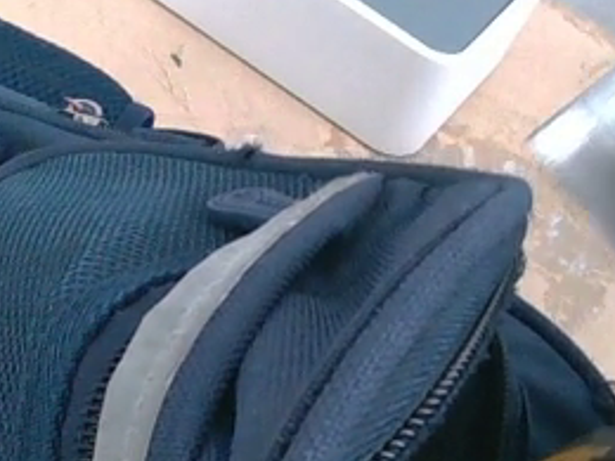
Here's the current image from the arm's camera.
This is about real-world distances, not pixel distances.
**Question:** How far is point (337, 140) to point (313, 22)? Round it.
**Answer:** 0.05 m.

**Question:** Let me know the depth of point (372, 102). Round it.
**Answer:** 0.43 m.

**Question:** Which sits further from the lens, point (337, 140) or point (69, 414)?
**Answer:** Point (337, 140).

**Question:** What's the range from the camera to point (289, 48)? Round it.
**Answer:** 0.44 m.

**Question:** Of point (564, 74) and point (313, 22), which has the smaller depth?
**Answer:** Point (313, 22).

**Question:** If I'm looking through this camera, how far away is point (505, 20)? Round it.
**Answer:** 0.44 m.

